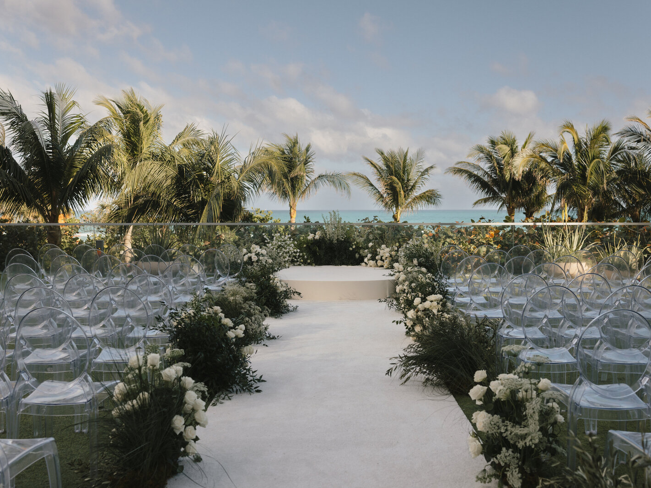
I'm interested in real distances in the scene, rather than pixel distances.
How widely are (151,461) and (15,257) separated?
156 inches

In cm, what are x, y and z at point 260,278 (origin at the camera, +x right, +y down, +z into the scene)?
(-89, 47, 691)

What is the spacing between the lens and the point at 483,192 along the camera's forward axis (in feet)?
71.5

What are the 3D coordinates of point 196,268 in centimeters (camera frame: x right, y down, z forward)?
(-139, 27, 542)

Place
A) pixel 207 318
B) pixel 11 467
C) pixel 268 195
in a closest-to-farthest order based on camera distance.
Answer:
pixel 11 467 → pixel 207 318 → pixel 268 195

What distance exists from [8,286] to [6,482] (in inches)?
125

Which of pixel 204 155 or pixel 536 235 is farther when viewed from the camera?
pixel 204 155

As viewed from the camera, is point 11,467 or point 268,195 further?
point 268,195

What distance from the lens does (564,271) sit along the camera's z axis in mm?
5276

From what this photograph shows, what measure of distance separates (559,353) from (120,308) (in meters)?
3.07

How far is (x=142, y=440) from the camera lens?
2.33 meters

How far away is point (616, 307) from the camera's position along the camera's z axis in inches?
145

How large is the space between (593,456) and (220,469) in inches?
70.2

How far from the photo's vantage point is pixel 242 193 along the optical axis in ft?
35.1

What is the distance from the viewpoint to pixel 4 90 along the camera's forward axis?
10.3 m

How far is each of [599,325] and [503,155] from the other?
63.7ft

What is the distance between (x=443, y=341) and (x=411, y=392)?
18.3 inches

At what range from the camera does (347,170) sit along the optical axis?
21.7 meters

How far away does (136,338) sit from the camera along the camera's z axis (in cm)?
326

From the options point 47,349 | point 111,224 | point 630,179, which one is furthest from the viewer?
point 630,179

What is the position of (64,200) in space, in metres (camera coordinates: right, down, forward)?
(-5.54, -0.92, 10.61)

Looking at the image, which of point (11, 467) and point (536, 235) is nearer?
point (11, 467)

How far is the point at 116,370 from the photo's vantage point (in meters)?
3.04
